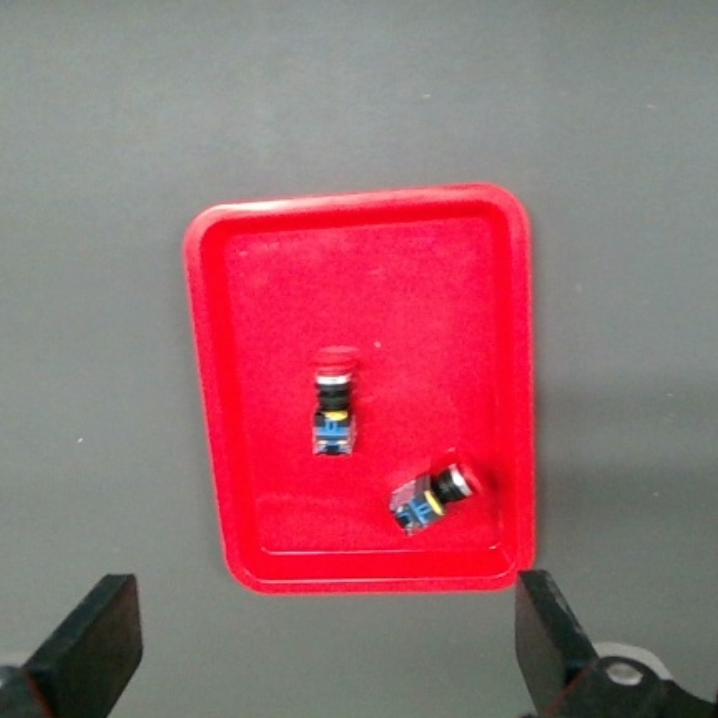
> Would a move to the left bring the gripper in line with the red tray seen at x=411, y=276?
No.
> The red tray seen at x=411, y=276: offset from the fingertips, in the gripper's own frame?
Right: 42 mm, up: 107 mm, forward: 366 mm.
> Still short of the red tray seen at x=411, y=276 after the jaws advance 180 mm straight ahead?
Yes.
